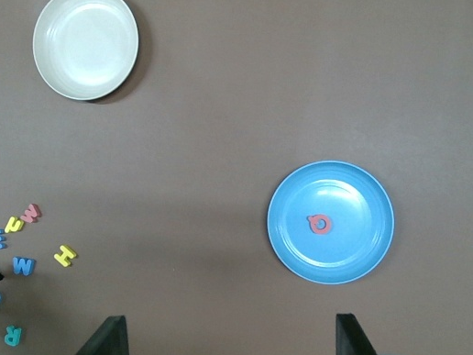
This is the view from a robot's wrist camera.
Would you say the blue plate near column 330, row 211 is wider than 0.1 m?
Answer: yes
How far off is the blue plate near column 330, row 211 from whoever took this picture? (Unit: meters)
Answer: about 0.579 m
